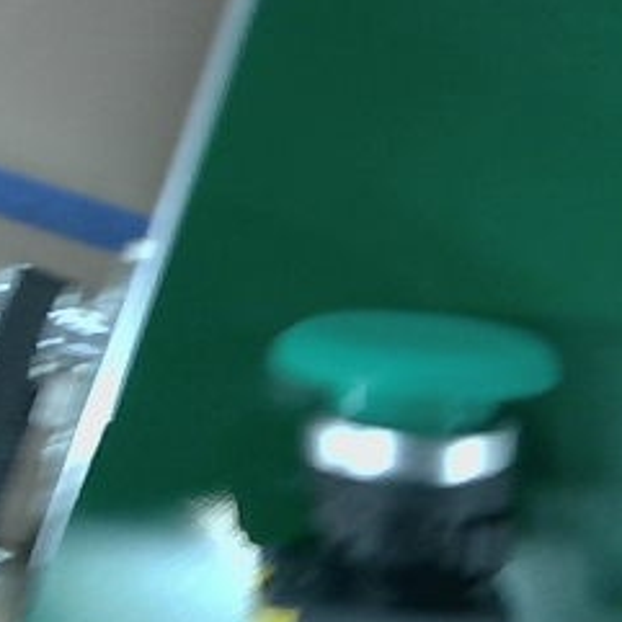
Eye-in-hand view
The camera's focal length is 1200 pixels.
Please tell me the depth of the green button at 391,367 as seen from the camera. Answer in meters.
Approx. 0.173 m

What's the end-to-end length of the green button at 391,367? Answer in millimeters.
Approx. 44 mm

